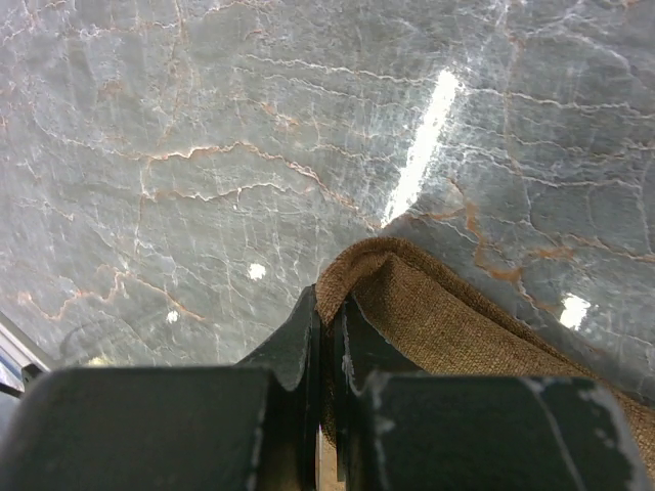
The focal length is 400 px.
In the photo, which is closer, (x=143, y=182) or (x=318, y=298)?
(x=318, y=298)

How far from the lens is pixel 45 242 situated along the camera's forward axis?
0.999 feet

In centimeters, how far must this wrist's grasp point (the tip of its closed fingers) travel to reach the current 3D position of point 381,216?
3.6

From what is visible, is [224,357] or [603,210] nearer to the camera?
[603,210]

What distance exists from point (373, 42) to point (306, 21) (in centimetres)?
2.7

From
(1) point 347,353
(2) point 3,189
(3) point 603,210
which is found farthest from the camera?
(2) point 3,189

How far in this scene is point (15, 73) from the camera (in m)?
0.244

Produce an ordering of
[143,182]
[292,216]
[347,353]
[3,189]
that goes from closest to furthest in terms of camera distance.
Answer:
[347,353] < [292,216] < [143,182] < [3,189]

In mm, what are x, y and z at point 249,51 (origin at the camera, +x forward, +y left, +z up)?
(156, 33, 77)

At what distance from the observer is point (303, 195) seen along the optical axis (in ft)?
0.546

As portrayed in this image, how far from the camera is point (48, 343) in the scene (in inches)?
14.68

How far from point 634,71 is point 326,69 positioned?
91 mm

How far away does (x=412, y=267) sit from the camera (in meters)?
0.148

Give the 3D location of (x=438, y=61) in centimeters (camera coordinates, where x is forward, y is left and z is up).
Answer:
(12.3, -3.2, 5.7)

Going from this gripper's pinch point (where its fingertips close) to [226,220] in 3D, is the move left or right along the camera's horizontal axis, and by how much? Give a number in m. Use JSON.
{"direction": "left", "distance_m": 0.050}

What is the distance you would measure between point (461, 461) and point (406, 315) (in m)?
0.119

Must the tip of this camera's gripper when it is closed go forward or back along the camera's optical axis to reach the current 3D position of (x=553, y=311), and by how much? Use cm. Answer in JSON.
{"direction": "back", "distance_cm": 1.8}

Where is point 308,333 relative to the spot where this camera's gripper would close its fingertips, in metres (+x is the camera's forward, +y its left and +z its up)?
(-0.051, 0.004, -0.003)

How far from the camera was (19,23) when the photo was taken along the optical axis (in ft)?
0.734

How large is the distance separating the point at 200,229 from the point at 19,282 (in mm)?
264

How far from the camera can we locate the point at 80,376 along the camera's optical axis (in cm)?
3.3

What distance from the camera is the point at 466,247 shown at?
0.139 m

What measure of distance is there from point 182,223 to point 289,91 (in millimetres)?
99

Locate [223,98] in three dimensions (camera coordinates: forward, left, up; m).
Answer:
(0.170, 0.047, 0.063)

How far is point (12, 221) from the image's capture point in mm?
320

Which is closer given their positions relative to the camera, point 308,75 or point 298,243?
point 308,75

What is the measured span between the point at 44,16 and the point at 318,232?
0.632 feet
